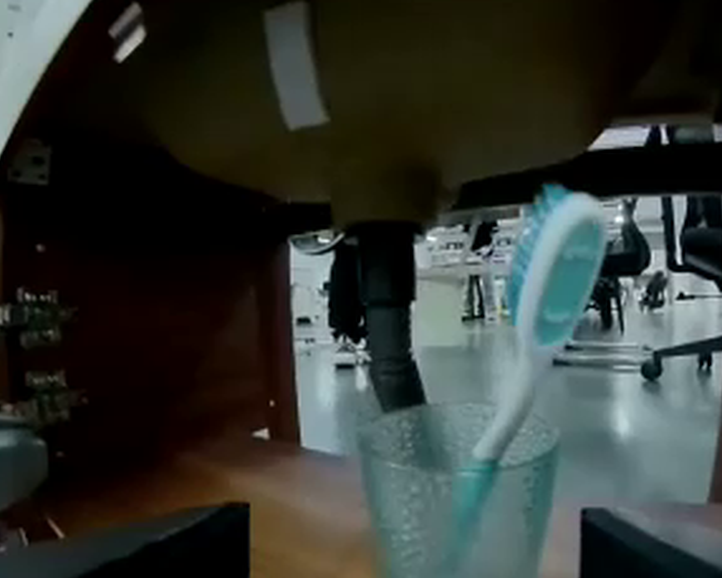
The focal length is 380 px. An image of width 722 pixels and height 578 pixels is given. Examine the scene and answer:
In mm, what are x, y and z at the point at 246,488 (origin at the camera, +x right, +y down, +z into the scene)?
(-103, 170, 301)

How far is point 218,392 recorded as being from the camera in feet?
1.502

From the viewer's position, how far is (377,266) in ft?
0.793

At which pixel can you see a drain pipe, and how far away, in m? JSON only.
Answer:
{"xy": [392, 329], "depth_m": 0.243}

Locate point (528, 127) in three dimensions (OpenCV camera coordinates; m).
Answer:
(0.089, -0.090, 0.187)

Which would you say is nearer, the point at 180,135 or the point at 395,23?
the point at 395,23

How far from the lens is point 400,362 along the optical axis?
0.803ft

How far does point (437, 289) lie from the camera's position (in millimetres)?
1948

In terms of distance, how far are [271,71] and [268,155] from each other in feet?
0.179

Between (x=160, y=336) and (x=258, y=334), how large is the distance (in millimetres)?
147

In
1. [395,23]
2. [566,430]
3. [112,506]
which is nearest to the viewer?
[395,23]

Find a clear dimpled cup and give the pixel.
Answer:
(463, 533)

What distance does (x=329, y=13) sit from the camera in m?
0.153

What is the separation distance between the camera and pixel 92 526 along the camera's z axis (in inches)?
9.06

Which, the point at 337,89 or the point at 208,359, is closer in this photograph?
the point at 337,89

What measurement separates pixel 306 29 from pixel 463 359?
1604 millimetres

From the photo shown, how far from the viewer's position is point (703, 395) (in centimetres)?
75.0

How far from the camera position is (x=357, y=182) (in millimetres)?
225

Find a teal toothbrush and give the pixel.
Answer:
(538, 286)

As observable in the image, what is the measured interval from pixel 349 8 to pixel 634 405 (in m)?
1.000
